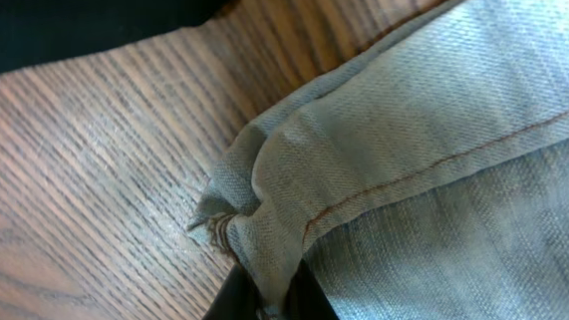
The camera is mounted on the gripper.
Operator: What's the depth to point [139, 237]?
[A] 9.8cm
[B] 20.8cm
Robot: A
Operator: What's the depth to point [457, 92]?
[A] 7.9cm
[B] 2.3cm
[C] 5.2cm
[D] 3.5cm
Robot: A
Operator: What's the depth to point [541, 287]?
[A] 36.7cm
[B] 15.1cm
[C] 23.6cm
[D] 9.7cm
Robot: D
